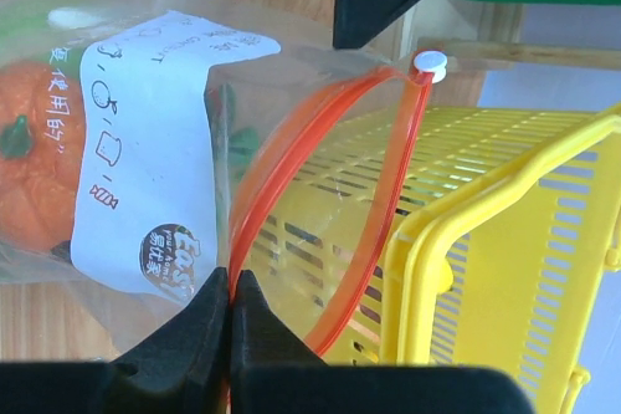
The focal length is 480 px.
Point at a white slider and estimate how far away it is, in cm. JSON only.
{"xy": [430, 64], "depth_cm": 22.9}
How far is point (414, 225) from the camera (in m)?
0.23
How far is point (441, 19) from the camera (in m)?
0.55
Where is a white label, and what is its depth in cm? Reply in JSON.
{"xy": [153, 169], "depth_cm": 15.6}
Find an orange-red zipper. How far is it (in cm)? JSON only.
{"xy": [271, 183], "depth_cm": 13.1}
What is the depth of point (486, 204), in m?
0.24
